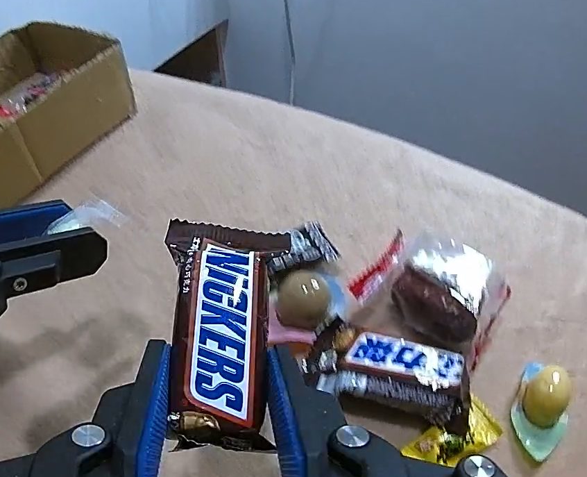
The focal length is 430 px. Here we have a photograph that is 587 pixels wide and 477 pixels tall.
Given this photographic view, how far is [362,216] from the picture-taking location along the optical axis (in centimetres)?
25.4

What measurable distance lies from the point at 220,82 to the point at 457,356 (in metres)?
0.79

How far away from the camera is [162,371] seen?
0.327 feet

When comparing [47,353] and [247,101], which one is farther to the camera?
[247,101]

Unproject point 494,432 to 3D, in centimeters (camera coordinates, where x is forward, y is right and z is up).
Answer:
(16.9, 9.7, -8.7)

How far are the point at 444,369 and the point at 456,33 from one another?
1.842ft

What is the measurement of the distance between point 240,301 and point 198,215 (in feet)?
0.47

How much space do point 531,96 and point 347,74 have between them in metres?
0.32

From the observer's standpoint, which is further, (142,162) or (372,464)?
(142,162)

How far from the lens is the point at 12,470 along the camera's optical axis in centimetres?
5.9

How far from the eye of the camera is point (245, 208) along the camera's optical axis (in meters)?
0.25

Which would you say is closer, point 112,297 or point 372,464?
point 372,464

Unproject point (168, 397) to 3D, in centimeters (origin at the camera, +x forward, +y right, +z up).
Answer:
(10.3, -3.1, -4.2)

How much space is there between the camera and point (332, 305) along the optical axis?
0.675ft

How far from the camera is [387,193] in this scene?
0.873 ft

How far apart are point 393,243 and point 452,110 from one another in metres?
0.53

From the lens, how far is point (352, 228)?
0.813 ft

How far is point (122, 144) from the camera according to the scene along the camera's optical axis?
0.29 metres

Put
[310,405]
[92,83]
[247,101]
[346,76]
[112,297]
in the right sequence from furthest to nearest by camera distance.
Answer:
[346,76] > [247,101] > [92,83] > [112,297] > [310,405]

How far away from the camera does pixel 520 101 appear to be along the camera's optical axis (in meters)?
0.58

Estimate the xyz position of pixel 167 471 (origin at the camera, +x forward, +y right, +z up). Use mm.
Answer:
(160, -51, -101)

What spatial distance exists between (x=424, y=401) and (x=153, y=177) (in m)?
0.21

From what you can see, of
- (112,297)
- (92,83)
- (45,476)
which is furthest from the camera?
(92,83)
